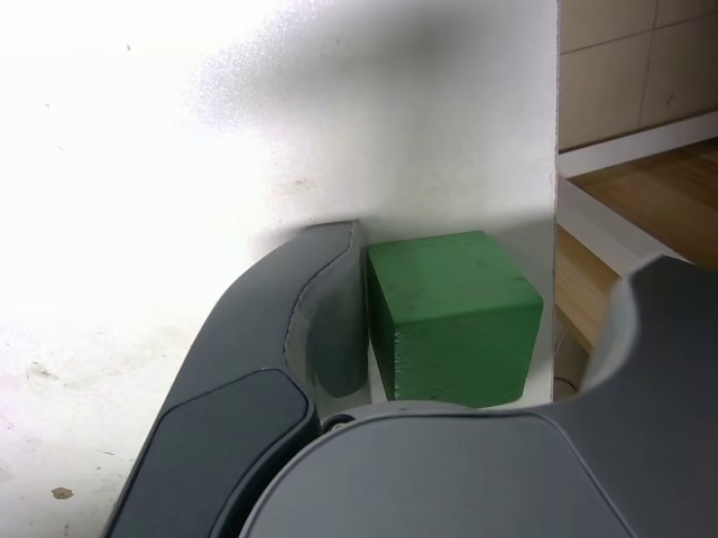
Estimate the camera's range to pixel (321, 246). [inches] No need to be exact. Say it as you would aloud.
four inches
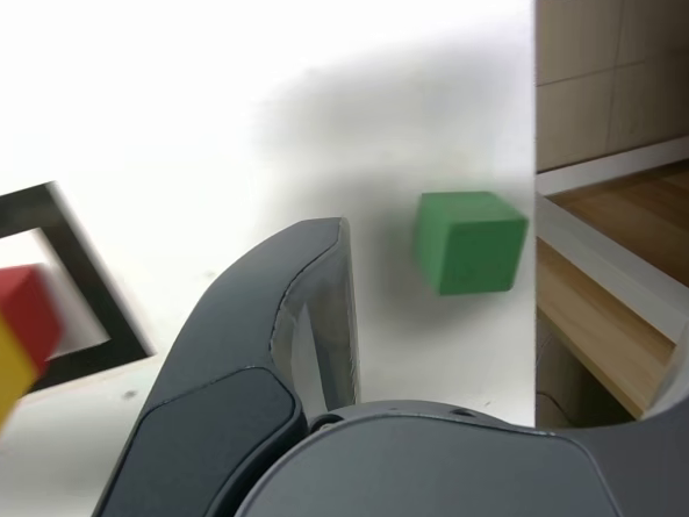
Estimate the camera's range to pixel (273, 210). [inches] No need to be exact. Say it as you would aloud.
nine inches
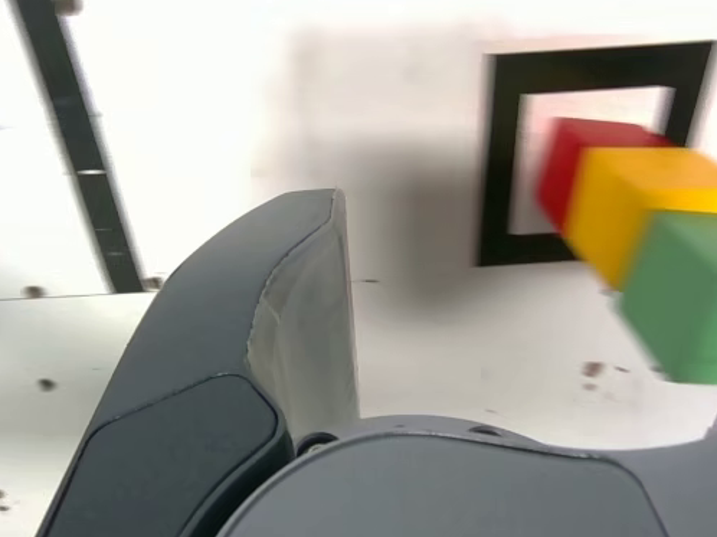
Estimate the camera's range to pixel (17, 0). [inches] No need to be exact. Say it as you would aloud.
eight inches
